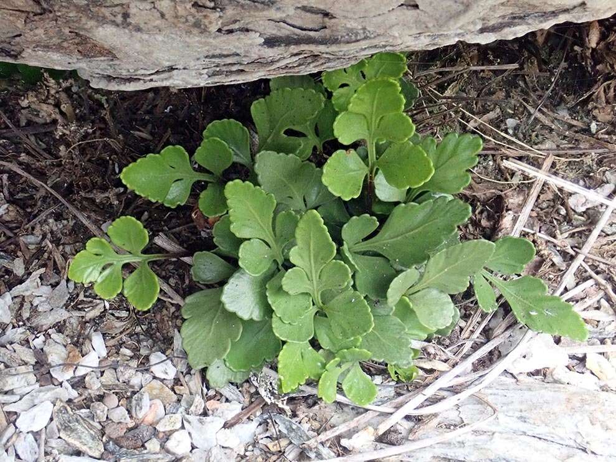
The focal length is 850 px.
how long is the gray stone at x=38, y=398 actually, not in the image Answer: 28 millimetres
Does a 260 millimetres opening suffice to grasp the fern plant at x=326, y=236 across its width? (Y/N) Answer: Y
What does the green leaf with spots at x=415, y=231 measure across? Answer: 25 millimetres
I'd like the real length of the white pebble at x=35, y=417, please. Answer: 18 millimetres
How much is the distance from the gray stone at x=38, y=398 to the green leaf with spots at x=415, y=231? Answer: 175 millimetres
